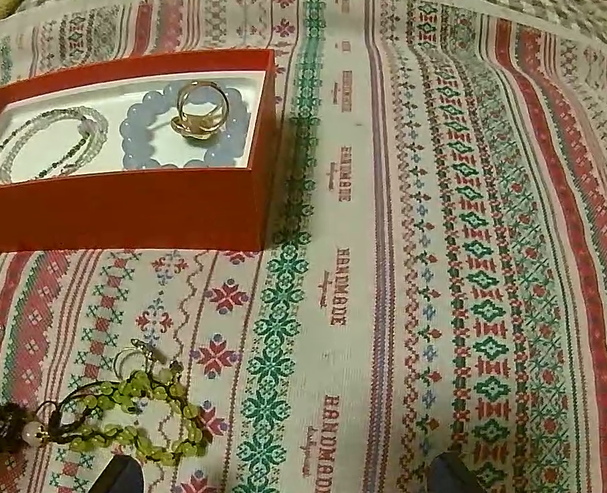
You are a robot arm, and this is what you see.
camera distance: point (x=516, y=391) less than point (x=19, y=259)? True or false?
True

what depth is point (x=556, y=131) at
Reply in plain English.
Point (x=556, y=131) sits 9.7 inches from the camera.

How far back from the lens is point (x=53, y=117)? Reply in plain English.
Measured from the camera, point (x=53, y=117) is 8.0 inches away.

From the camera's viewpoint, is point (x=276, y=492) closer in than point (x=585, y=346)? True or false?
True

